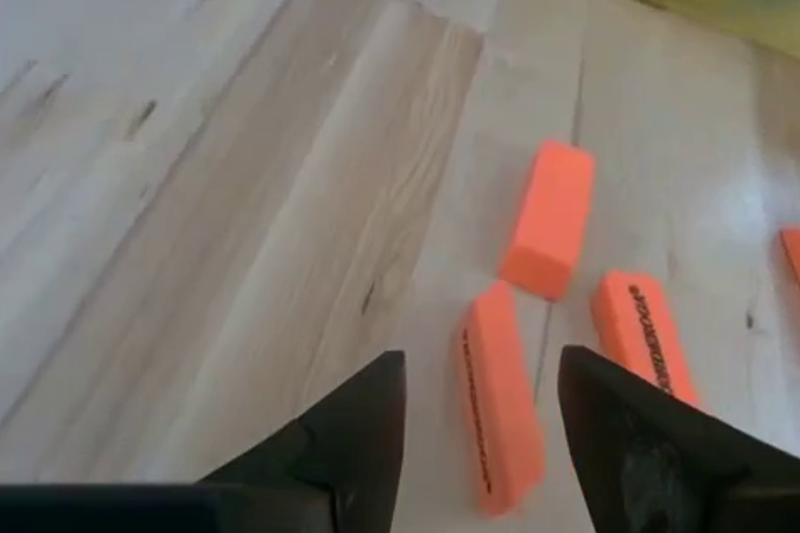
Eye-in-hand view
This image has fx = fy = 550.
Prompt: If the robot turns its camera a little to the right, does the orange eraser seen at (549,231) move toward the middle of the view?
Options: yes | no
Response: yes

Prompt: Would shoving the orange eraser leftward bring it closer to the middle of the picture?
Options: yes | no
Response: yes

